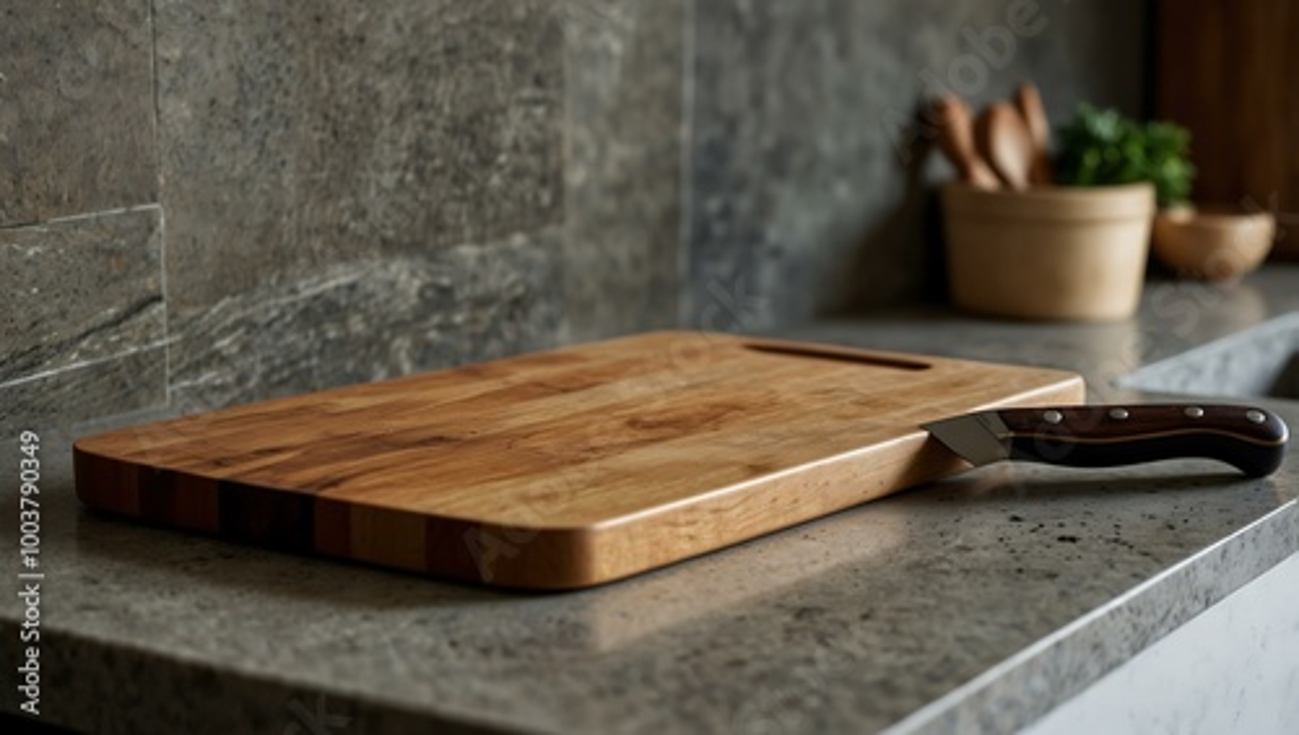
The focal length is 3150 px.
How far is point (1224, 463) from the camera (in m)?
1.577
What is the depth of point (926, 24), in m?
2.176
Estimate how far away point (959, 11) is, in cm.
221.3
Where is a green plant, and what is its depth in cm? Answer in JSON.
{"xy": [1123, 154], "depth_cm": 223.0}
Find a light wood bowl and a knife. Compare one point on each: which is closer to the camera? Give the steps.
Light wood bowl: at (1048, 250), depth ≈ 210.1 cm
Knife: at (1118, 435), depth ≈ 153.1 cm
Depths: 153.1 < 210.1
Closer to the camera: knife
